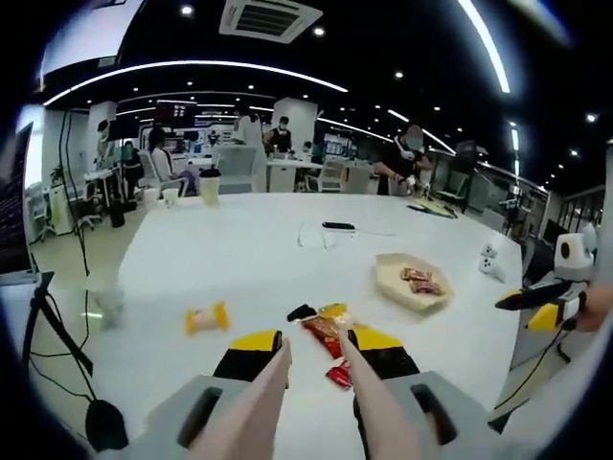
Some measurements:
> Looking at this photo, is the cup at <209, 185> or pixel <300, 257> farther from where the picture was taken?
the cup at <209, 185>
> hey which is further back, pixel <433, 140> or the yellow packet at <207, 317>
pixel <433, 140>
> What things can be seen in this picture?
There are wrapped snacks, a shallow tray, cups, a white table, chairs, people, ceiling lights and gripper fingers with yellow tips.
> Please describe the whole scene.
A white table in a large office-like room holds small wrapped snacks and a few other items, with gripper fingers reaching in from the bottom. Several people, chairs and desks are in the background. The ceiling is dark with bright strip lights and spotlights.
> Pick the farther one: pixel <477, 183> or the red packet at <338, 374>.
pixel <477, 183>
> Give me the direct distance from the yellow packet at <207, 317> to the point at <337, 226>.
approximately 531 mm
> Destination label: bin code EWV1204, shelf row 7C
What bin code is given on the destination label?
The bin code is EWV1204.
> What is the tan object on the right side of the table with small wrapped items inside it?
A shallow tray
